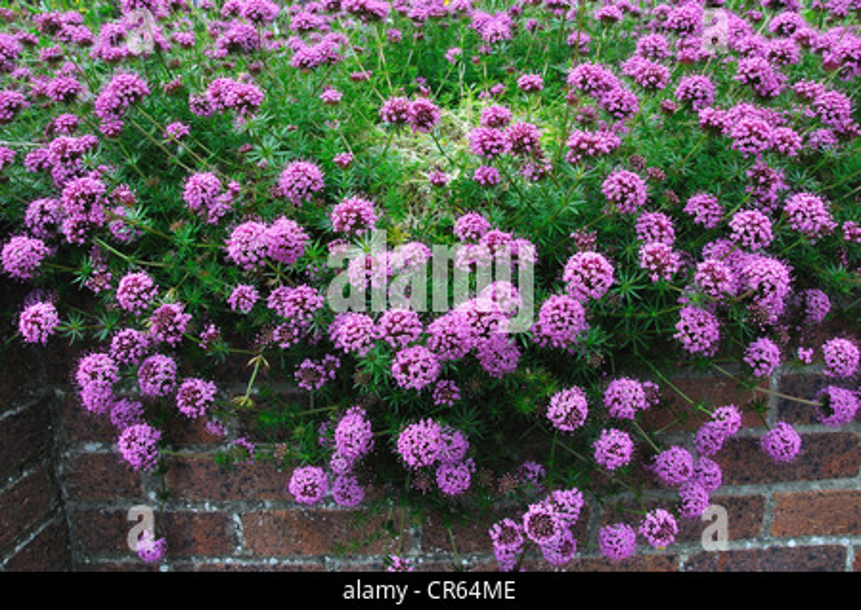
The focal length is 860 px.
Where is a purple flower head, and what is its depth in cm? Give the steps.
Position in the image: (588, 276)
Endpoints: (565, 282), (613, 268)
Span in the image = sqrt((613 - 565)**2 + (282 - 268)**2) = 50 px
Physical span ~ 5.0 cm
Depth = focal length * physical span / span in the image = 860 * 5.0 / 50 = 86.0 cm
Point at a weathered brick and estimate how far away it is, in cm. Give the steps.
Position in the image: (475, 532)
Endpoints: (421, 538), (588, 519)
Span in the image = sqrt((588 - 421)**2 + (538 - 519)**2) = 168 px
Physical span ~ 21.0 cm
Depth = focal length * physical span / span in the image = 860 * 21.0 / 168 = 107.5 cm
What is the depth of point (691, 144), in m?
1.047
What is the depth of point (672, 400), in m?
1.041
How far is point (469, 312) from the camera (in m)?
0.844
